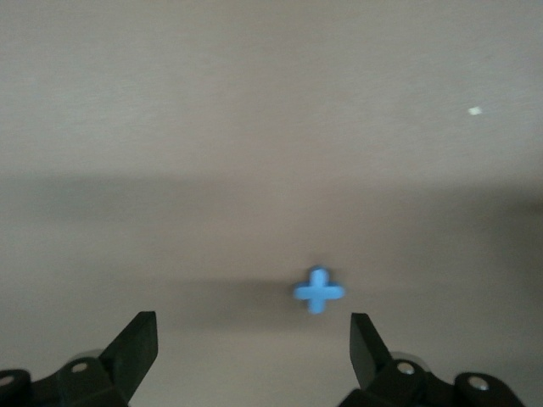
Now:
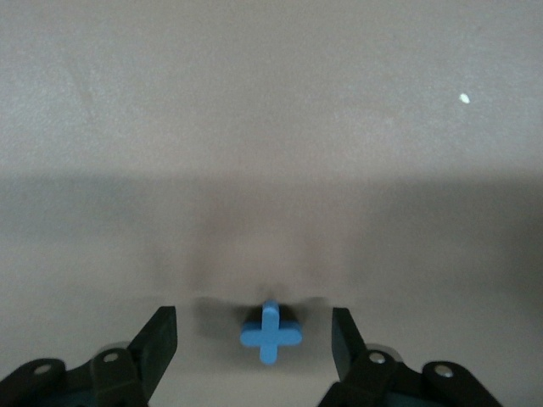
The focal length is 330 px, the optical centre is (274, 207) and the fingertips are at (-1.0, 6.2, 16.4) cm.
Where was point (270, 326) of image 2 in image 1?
[318, 284]
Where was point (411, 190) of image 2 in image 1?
[429, 182]
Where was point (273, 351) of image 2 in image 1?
[321, 304]
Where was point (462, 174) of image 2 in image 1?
[471, 170]
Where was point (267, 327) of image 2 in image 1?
[316, 284]
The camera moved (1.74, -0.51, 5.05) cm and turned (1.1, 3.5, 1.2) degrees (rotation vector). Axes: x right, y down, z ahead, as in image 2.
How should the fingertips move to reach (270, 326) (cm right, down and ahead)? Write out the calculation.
Same point in image 1: (318, 284)
Lens distortion: small
With the camera's turn undone = (318, 284) rotated by (-1.1, -3.5, -1.2) degrees = (299, 289)
Shift in y = 289 - 326 = -37 px
Pixels from centre = 289 - 207 = 82 px
Depth = (focal length · move down - pixels from centre · move ahead) / shift = (330 · (-0.51) - 82 · 5.05) / (-37) = (-168.3 - 414.1) / (-37) = -582.4 / (-37) = 15.7 cm
Right of the camera = (x - centre x) · depth / focal length = (270 - 274) · 15.7 / 330 = -0.2 cm
Down from the camera = (y - centre y) · depth / focal length = (326 - 207) · 15.7 / 330 = 5.7 cm
Offset = (right, down, depth) - fingertips = (-0.2, 5.7, 15.7) - (-1.0, 6.2, 16.4) = (0.8, -0.5, -0.7) cm
Between the fingers? yes
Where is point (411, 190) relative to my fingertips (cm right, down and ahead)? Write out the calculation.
Same point in image 1: (429, 182)
Lens distortion: small
With the camera's turn undone = (429, 182) rotated by (-1.1, -3.5, -1.2) degrees = (404, 186)
Shift in x = 404 - 411 = -7 px, too small to triangulate
Estimated depth ≈ 15.8 cm
Right of the camera = (x - centre x) · depth / focal length = (411 - 274) · 15.8 / 330 = 6.6 cm
Down from the camera = (y - centre y) · depth / focal length = (190 - 207) · 15.8 / 330 = -0.8 cm
Offset = (right, down, depth) - fingertips = (6.6, -0.8, 15.8) - (-1.0, 6.2, 16.4) = (7.6, -7.0, -0.6) cm
Between the fingers? no
